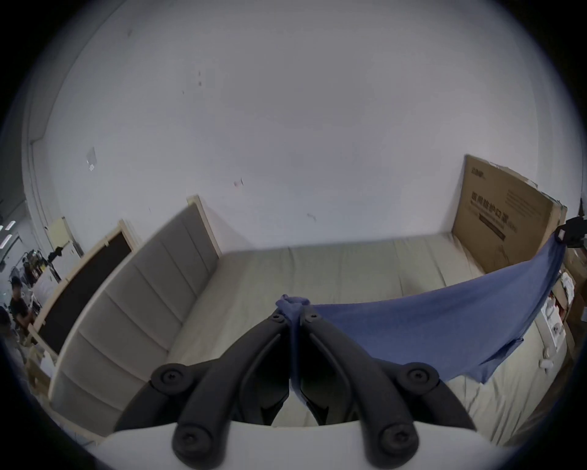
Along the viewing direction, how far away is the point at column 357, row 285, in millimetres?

Roughly 664 millimetres.

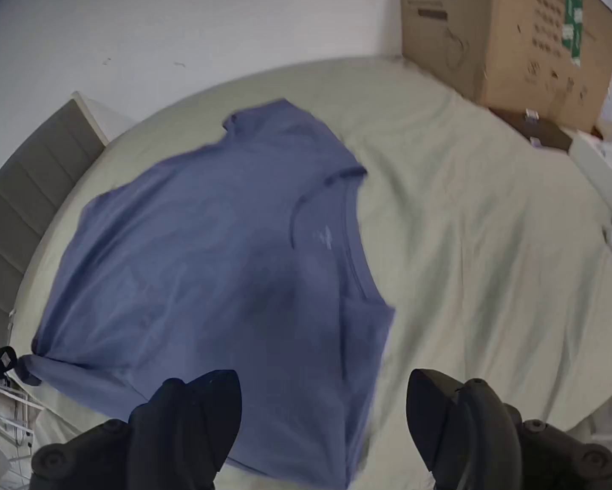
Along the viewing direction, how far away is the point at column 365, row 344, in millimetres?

Roughly 183 millimetres.

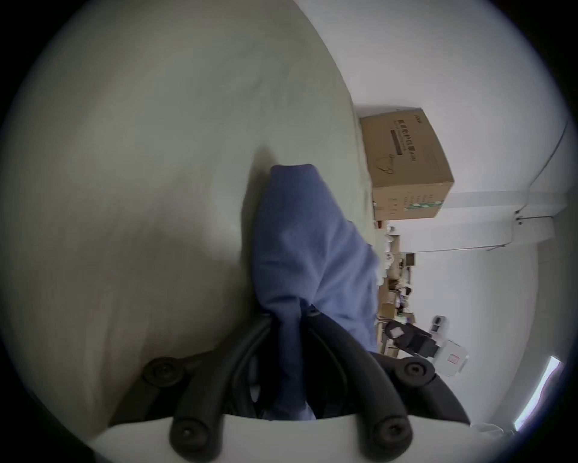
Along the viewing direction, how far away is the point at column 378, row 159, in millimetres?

Roughly 851 millimetres.

